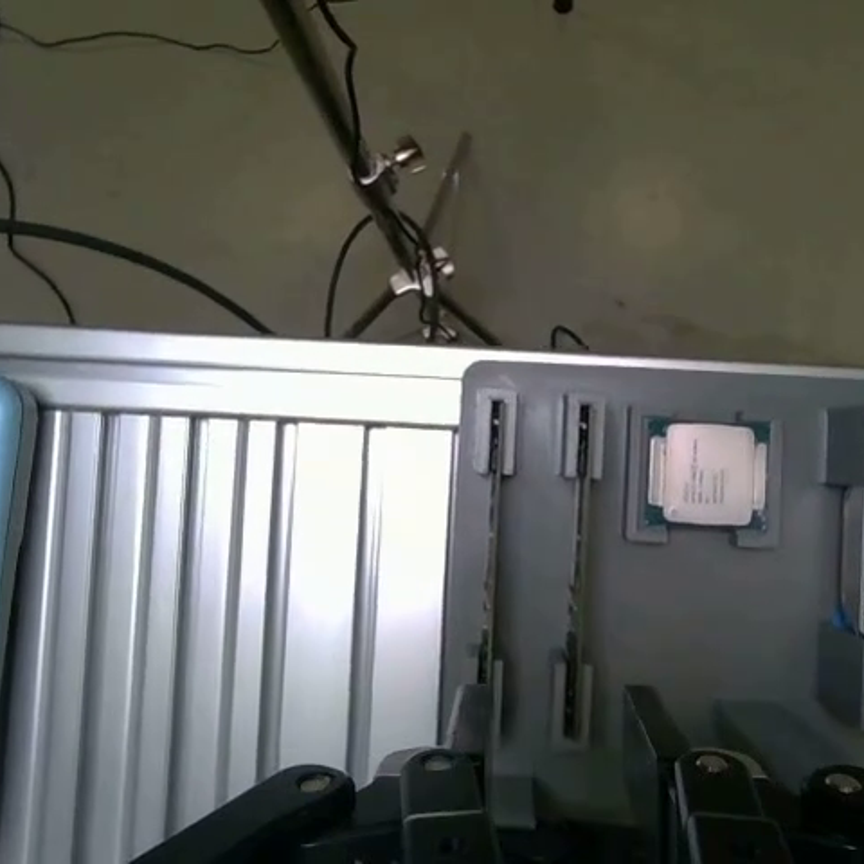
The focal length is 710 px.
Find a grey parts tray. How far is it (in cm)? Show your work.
Pixel: (704, 616)
Edge pixels: (448, 586), (833, 604)
Apparent span = √((833 − 448)² + (604 − 586)²) = 385 px
Actual span ≈ 16.7 cm
Distance from the camera = focal length × actual span ÷ apparent span = 710 × 16.7 ÷ 385 = 30.8 cm
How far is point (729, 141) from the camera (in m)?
1.20
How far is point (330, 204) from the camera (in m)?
1.18
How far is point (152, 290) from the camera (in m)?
1.17
